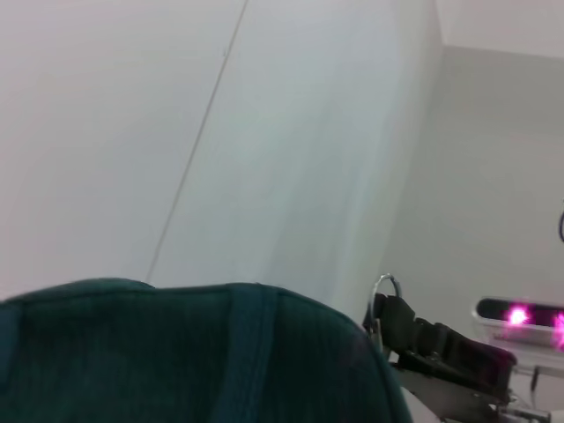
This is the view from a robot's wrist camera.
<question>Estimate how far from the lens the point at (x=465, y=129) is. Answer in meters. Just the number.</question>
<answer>1.563</answer>
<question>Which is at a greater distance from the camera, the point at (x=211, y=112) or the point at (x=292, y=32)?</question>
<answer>point at (x=292, y=32)</answer>
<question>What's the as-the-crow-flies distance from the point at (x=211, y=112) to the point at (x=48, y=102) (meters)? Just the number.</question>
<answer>0.238</answer>
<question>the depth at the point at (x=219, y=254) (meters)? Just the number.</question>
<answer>0.775</answer>
